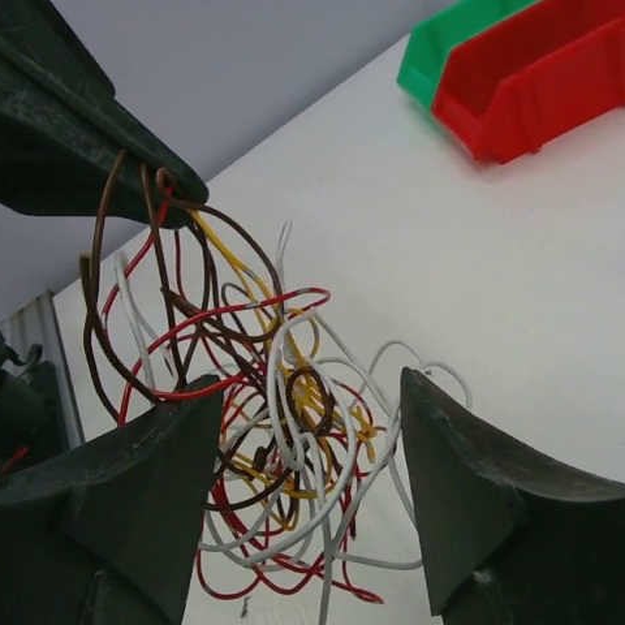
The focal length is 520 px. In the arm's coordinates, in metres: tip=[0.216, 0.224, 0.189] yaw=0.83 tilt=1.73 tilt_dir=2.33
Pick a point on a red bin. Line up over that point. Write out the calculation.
Red bin: pixel (564, 61)
Going straight down, the gripper lands at: (457, 601)
Offset right in the image ≈ 0.185 m
Offset up in the image ≈ 0.351 m
Image right, in the arm's axes = (cos(yaw), sin(yaw)) = (cos(0.83), sin(0.83)) = (0.675, 0.738)
Image up, in the arm's axes = (-sin(yaw), cos(yaw)) = (-0.738, 0.675)
Move = offset right × image right + offset up × image up = 0.185 × (0.675, 0.738) + 0.351 × (-0.738, 0.675) = (-0.134, 0.373) m
Target = tip + move = (0.216, 0.224) + (-0.134, 0.373) = (0.082, 0.597) m
Length of the move = √((-0.134)² + 0.373²) = 0.396 m
Lined up before moving (within 0.02 m)? 0.396 ≥ 0.02, so no
